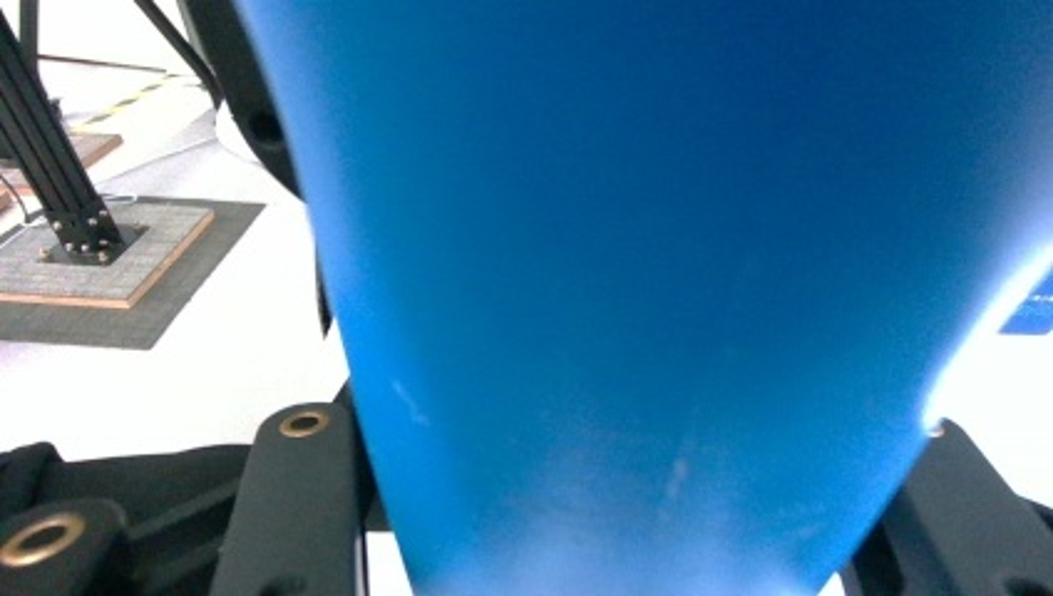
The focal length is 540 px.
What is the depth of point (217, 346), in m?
1.142
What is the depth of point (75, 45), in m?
2.405
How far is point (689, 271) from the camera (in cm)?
4.2
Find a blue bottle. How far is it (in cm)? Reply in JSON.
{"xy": [646, 286], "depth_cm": 4.3}
